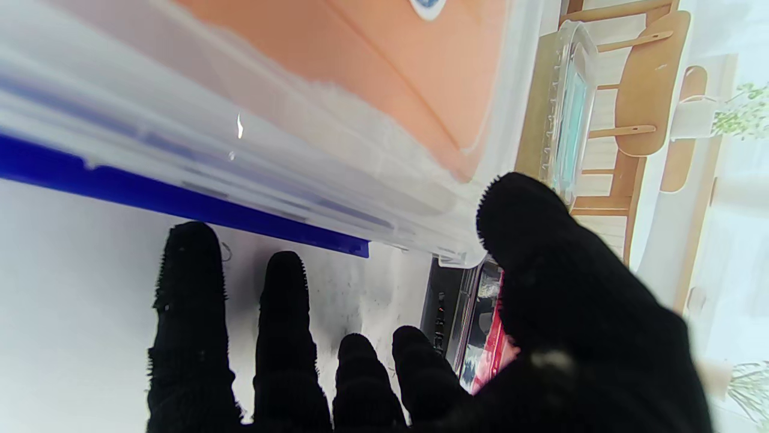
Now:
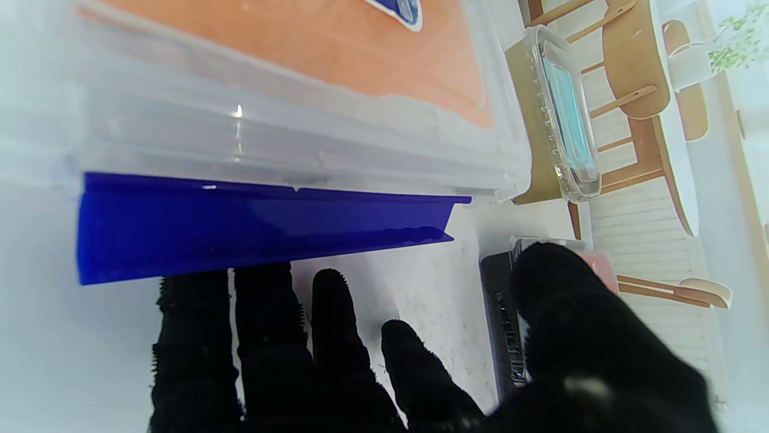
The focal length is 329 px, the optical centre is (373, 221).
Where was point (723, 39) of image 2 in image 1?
[734, 103]
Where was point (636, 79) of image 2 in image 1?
[640, 114]
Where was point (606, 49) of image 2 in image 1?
[626, 72]
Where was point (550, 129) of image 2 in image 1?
[549, 141]
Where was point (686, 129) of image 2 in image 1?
[665, 179]
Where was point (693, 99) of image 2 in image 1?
[683, 152]
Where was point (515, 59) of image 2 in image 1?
[542, 51]
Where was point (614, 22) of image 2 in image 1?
[644, 46]
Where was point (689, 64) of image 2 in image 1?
[695, 116]
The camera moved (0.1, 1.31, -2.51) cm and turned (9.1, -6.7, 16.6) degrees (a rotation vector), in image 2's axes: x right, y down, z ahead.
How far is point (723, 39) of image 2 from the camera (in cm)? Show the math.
In image 1: (734, 103)
Lens distortion: too large to triangulate
Estimated depth: about 36.7 cm
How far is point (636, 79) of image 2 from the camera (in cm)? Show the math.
In image 1: (640, 114)
Lens distortion: small
Without the rotation = (640, 114) rotated by (-9.1, 6.7, -16.6) degrees = (653, 82)
Shift in x = 653 - 636 = 17 px
Pixels from centre = 653 - 373 = 280 px
Depth = (focal length * move right - pixels from centre * move ahead) / shift = (329 * 0.1 - 280 * (-2.51)) / 17 = (32.9 - (-702.8)) / 17 = 735.7 / 17 = 43.3 cm
